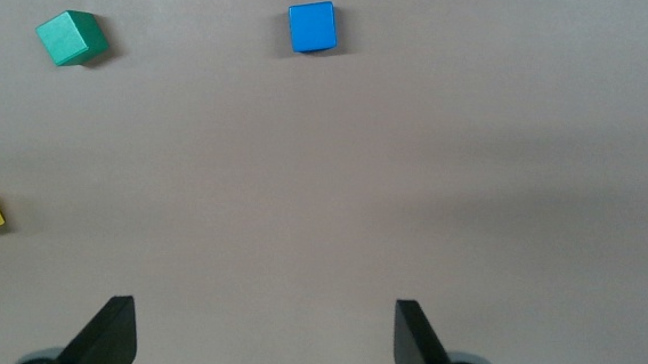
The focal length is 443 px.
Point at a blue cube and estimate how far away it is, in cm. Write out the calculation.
Position in the image: (311, 26)
Edges: (310, 3), (316, 51)
Size in pixels = sqrt((316 - 310)^2 + (51 - 3)^2) = 48 px
Physical size: about 5.2 cm
Distance from the camera = focal length * physical size / size in pixels = 443 * 5.2 / 48 = 48.0 cm
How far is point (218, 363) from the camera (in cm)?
64.7
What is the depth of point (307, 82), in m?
0.547
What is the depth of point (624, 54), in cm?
51.1
